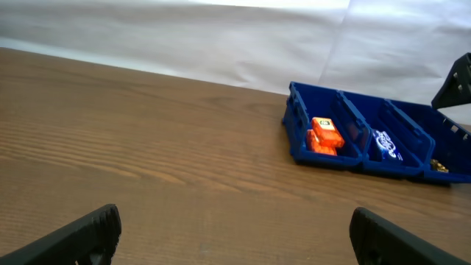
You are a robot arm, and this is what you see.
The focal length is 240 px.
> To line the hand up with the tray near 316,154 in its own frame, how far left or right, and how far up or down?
The gripper should go 0.115 metres right and 0.117 metres down.
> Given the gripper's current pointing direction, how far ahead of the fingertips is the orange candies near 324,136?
Looks like 0.281 metres.
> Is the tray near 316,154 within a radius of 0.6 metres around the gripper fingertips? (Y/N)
Y
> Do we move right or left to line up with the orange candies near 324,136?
That's right.
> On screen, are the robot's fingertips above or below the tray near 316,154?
In the frame, the robot's fingertips are below the tray near 316,154.
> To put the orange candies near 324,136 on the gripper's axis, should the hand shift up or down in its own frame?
Move down.
